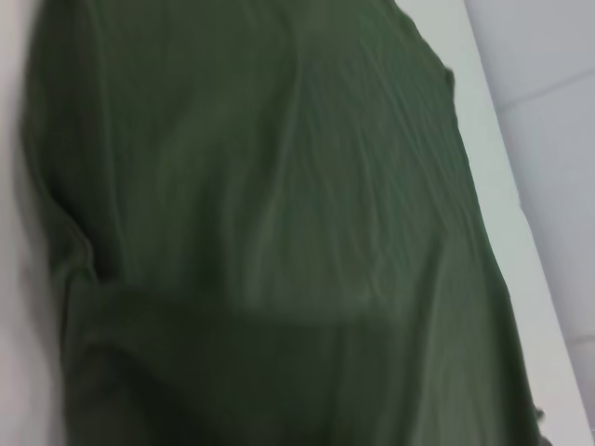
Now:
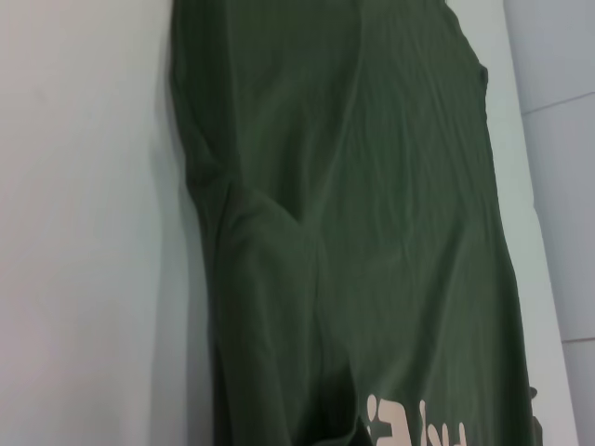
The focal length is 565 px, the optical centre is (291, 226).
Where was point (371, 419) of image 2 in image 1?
out of view
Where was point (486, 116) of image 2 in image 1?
[457, 119]
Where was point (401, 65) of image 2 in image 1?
[351, 79]
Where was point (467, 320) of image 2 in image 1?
[457, 351]
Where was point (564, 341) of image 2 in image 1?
[569, 343]
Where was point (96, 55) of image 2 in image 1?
out of view
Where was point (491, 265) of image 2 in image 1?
[479, 281]
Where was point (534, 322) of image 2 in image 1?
[534, 333]
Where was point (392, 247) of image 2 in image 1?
[359, 287]
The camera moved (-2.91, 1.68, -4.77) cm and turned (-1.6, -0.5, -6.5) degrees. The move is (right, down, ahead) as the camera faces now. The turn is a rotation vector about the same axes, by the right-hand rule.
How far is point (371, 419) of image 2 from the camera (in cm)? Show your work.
Match in image 1: out of view, so can't triangulate
Estimated depth ≈ 30.3 cm
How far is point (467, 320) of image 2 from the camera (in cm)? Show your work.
Match in image 1: (457, 351)
Lens distortion: small
Corrected for the turn = (457, 351) rotated by (1.6, 0.5, 6.5) degrees = (447, 353)
Parallax in y = 353 − 320 = 33 px
Pixels from centre = 353 − 226 = 127 px
Depth = (focal length × move down − pixels from centre × move ahead) ÷ parallax = (565 × 1.68 − 127 × (-4.77)) ÷ 33 = (949.2 − (-605.79)) ÷ 33 = 1554.99 ÷ 33 = 47.1 cm
